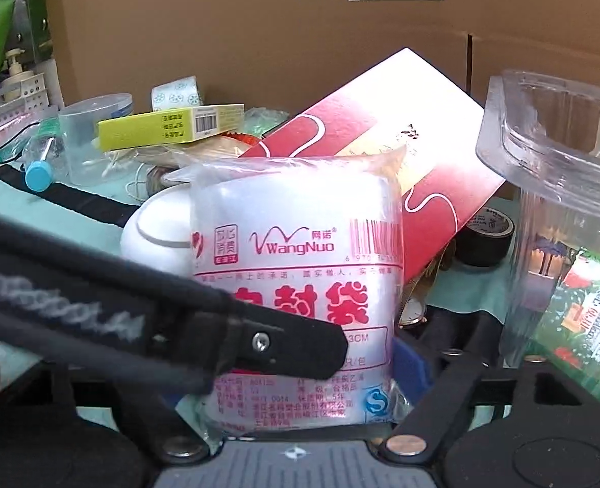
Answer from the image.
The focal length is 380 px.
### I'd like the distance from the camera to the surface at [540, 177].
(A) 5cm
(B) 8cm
B

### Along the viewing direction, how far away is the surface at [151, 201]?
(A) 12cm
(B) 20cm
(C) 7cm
B

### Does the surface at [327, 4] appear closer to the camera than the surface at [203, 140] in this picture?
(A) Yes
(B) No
B

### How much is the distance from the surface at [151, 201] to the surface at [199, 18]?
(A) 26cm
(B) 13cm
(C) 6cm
A

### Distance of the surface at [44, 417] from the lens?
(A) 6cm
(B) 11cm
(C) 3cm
A

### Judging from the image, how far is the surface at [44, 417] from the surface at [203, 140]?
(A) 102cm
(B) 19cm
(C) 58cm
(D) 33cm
B

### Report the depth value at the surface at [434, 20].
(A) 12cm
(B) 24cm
B

